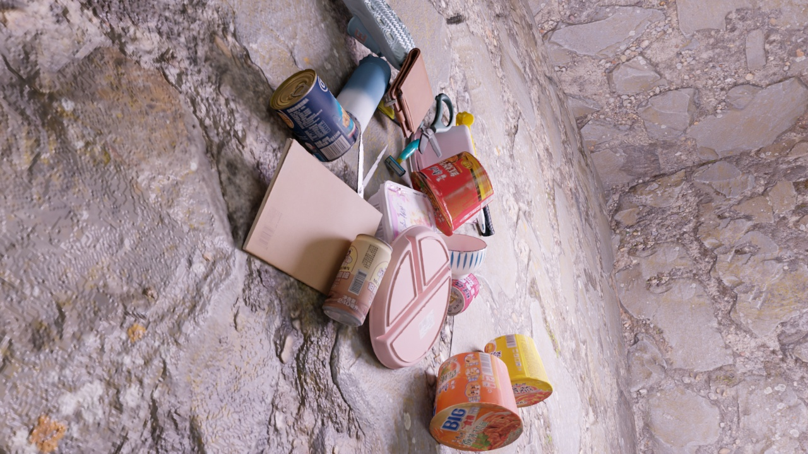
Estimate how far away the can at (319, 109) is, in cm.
80.3
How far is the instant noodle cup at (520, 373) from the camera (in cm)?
118.8
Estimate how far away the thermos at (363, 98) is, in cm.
94.7
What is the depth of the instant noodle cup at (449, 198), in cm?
107.1
